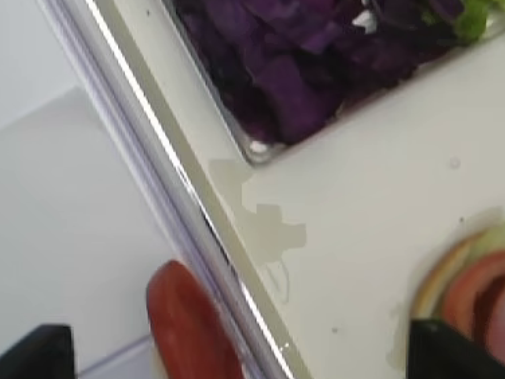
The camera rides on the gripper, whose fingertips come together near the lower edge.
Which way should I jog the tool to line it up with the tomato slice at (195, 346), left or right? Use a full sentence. The tomato slice at (195, 346) is positioned to the gripper's left.
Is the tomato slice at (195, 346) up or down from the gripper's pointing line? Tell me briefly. Go down.
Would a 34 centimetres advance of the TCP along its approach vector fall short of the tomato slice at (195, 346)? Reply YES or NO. NO
